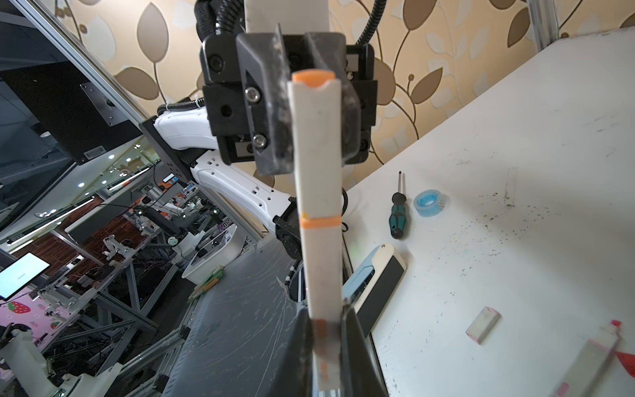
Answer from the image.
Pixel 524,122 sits 43.4 cm from the camera.
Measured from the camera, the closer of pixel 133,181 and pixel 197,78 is pixel 197,78.
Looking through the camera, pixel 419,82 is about 64.5 cm away.
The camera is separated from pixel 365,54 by 13.8 cm.
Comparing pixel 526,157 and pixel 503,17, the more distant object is pixel 503,17.
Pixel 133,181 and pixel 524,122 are 105.2 cm apart.
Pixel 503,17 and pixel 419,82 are 26.1 cm apart.
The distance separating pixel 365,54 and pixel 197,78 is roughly 60.9 cm.
